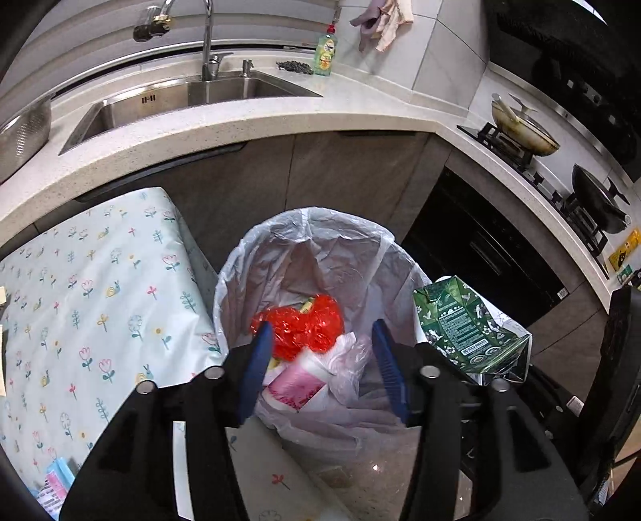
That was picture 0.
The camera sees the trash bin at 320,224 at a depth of 28 cm.
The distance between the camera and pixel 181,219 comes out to 31 cm.
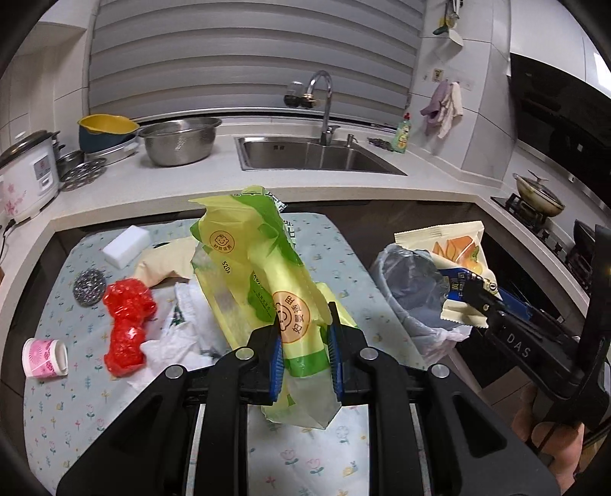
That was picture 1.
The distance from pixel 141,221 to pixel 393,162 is 92 cm.
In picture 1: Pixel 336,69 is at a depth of 88 cm.
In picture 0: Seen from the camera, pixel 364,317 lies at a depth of 37 cm.
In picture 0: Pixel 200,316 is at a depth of 19 cm.
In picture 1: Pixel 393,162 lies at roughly 89 cm from the camera.
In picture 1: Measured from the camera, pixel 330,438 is 20 cm away.
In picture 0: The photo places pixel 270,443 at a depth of 14 cm.
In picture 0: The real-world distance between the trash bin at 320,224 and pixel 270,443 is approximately 23 cm.
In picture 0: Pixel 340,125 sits 44 cm from the camera.
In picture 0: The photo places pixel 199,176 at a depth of 36 cm.
